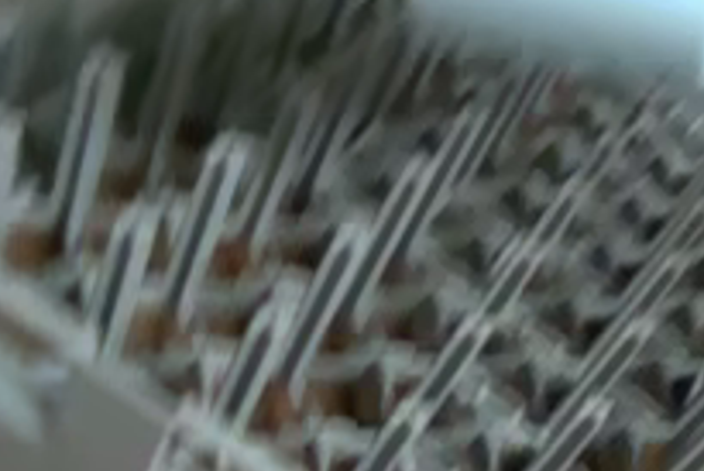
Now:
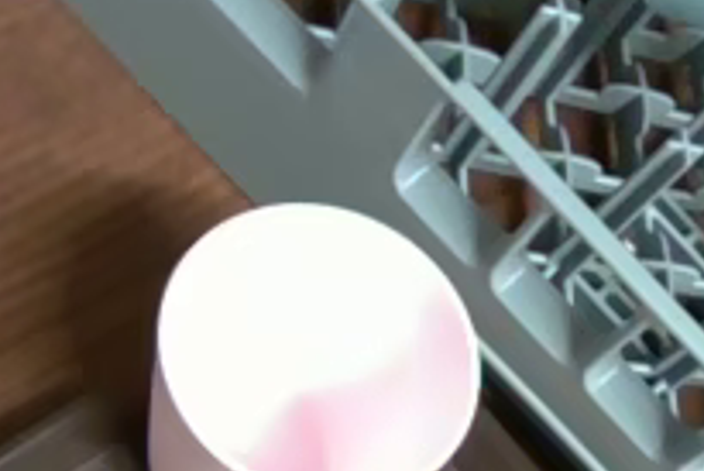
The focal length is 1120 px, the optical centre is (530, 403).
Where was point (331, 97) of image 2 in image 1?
[65, 442]
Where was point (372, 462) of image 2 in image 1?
out of view
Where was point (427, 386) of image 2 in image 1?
out of view
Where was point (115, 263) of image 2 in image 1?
out of view
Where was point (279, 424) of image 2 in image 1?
out of view
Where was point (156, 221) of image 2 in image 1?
out of view
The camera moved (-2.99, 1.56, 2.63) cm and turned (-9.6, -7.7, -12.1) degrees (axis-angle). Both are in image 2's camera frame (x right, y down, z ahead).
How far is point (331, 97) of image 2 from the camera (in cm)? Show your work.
Match in image 1: (65, 442)
Lens distortion: small
Without the rotation = (65, 442) rotated by (9.6, 7.7, 12.1) degrees = (248, 177)
Shift in x = 248 - 331 = -83 px
Pixels from centre = 248 - 530 = -282 px
Depth = (focal length * move right - pixels from centre * move ahead) / shift = (1120 * (-2.99) - (-282) * 2.63) / (-83) = (-3348.8 - (-741.66)) / (-83) = -2607.14 / (-83) = 31.4 cm
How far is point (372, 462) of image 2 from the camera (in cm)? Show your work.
Match in image 1: out of view, so can't triangulate
Depth ~ 28.9 cm
